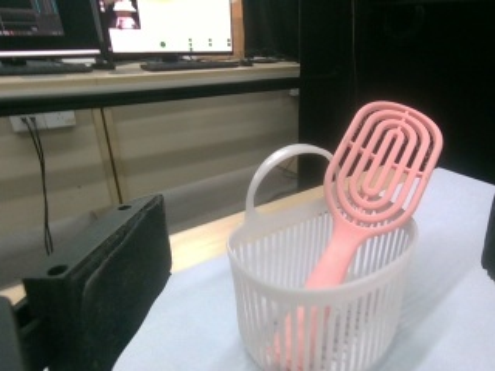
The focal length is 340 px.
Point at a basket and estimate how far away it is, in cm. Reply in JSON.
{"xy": [277, 243], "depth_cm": 25.9}
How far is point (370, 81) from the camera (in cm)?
123.2
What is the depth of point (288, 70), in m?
1.581
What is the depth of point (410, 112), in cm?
28.0
